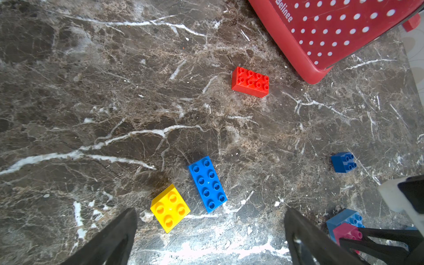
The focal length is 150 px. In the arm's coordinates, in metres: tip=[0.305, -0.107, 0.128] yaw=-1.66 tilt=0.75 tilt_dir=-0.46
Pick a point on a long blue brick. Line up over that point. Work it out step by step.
Long blue brick: pixel (207, 183)
Going straight down, the gripper lands at: (183, 190)
Offset right in the image ≈ 0.029 m
Offset up in the image ≈ 0.010 m
Image right, in the arm's axes = (cos(yaw), sin(yaw)) = (cos(-1.66), sin(-1.66)) = (-0.089, -0.996)
Image up, in the arm's axes = (-sin(yaw), cos(yaw)) = (0.996, -0.089)
Move = offset right * image right + offset up * image up = 0.029 * (-0.089, -0.996) + 0.010 * (0.996, -0.089) = (0.007, -0.030) m
Target = tip + move = (0.305, -0.107) + (0.007, -0.030) = (0.312, -0.137) m
Length of the move = sqrt(0.007^2 + (-0.030)^2) = 0.031 m
Already lined up (within 0.02 m)? 0.031 >= 0.02, so no
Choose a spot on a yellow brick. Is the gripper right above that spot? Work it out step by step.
Yellow brick: pixel (170, 208)
Going straight down, the gripper lands at: (183, 190)
Offset right in the image ≈ -0.020 m
Offset up in the image ≈ -0.011 m
Image right, in the arm's axes = (cos(yaw), sin(yaw)) = (cos(-1.66), sin(-1.66)) = (-0.089, -0.996)
Image up, in the arm's axes = (-sin(yaw), cos(yaw)) = (0.996, -0.089)
Move = offset right * image right + offset up * image up = -0.020 * (-0.089, -0.996) + (-0.011) * (0.996, -0.089) = (-0.009, 0.021) m
Target = tip + move = (0.305, -0.107) + (-0.009, 0.021) = (0.296, -0.086) m
Length of the move = sqrt((-0.009)^2 + 0.021^2) = 0.023 m
Lined up (within 0.02 m)? 0.023 >= 0.02, so no
